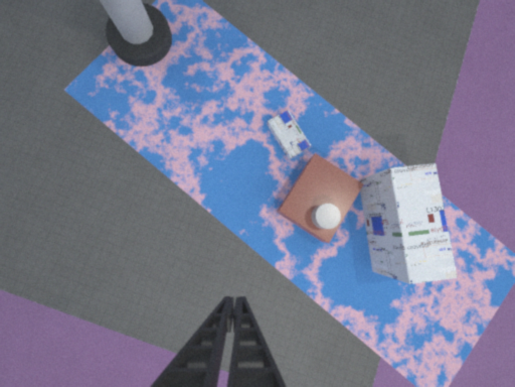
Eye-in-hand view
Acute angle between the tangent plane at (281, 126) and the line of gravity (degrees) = 90 deg
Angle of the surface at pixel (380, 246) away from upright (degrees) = 0 deg
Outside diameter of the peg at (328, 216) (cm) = 3 cm
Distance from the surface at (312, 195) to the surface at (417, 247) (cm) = 13 cm
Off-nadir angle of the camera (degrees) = 8 deg
